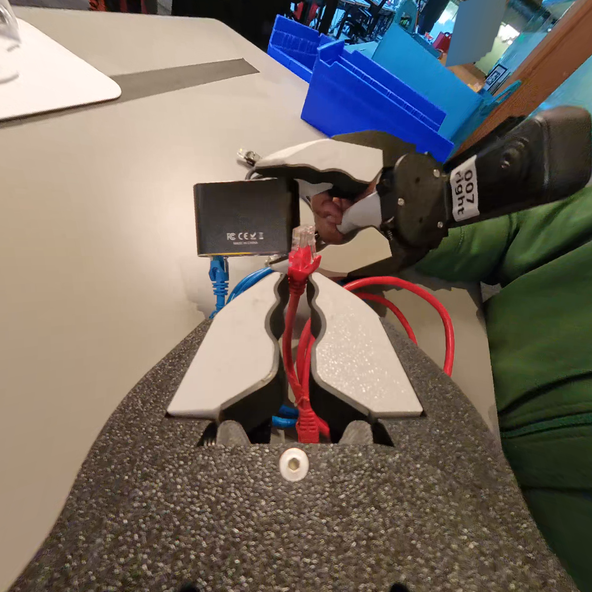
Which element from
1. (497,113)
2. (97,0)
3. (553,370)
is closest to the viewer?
(553,370)

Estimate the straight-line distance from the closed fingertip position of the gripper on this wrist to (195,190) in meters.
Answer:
0.085

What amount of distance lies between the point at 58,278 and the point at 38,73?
265 mm

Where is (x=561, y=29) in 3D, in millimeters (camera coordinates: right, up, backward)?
(1154, 1158, -1079)

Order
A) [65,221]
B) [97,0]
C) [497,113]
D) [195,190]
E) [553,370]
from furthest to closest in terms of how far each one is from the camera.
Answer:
[97,0] > [497,113] > [553,370] > [65,221] > [195,190]

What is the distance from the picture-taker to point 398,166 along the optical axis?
0.183 m

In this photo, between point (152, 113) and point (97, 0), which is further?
point (97, 0)

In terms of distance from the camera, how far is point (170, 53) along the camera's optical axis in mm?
412

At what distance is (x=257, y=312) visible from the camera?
0.097 m

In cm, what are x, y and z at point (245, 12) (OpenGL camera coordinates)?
(-31.8, 180.1, -157.6)

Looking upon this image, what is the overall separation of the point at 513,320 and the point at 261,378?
385mm

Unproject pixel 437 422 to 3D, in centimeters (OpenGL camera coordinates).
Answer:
(3.5, -3.1, -6.1)

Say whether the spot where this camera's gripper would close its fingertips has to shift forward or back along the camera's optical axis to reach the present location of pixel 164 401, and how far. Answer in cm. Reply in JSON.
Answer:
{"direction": "back", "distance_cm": 7.8}

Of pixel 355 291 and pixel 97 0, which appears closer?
pixel 355 291

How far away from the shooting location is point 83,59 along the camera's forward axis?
0.314 meters

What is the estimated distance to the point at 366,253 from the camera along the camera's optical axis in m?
0.185

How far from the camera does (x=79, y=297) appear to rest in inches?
6.93

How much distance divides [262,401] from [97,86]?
42.2 centimetres

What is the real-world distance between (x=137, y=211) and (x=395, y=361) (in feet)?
0.843

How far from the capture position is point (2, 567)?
10.9 centimetres

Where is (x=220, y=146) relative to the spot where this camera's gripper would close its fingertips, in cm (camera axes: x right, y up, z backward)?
(-10.2, 19.2, -19.2)

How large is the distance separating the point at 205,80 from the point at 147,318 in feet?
1.442

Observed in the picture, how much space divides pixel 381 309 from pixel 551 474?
201 mm

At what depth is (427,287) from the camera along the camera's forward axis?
355 mm

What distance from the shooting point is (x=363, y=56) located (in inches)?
20.83

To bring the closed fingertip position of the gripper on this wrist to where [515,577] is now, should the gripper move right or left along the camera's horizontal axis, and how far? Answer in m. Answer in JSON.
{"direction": "right", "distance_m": 0.033}

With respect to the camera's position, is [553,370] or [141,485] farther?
[553,370]
